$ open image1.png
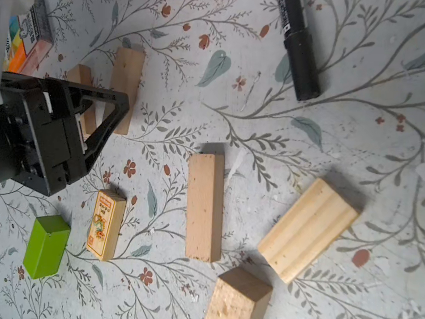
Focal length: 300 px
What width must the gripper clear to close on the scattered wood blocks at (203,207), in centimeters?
About 2.8 centimeters.
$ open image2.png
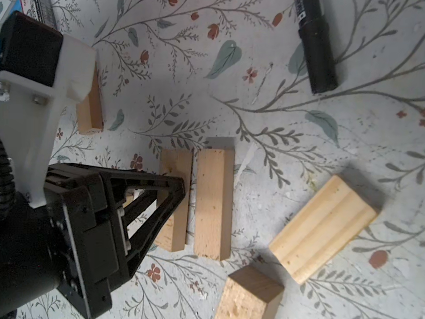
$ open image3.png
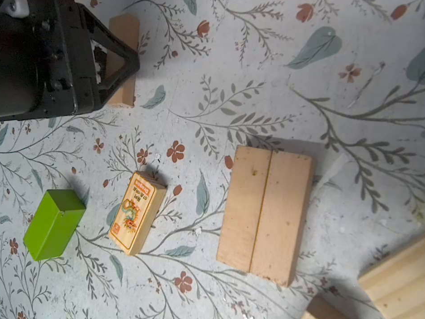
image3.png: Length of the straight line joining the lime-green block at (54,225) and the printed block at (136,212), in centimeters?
About 9.3 centimeters.
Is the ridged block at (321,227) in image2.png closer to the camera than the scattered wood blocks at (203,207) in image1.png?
Yes.
